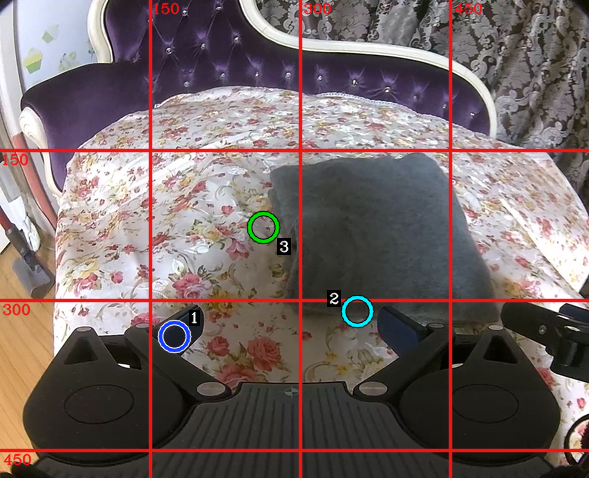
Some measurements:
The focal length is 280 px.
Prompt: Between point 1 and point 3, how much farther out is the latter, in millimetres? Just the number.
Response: 176

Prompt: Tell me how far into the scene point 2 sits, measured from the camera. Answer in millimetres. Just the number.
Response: 176

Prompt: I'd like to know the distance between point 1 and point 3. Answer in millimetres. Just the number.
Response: 186

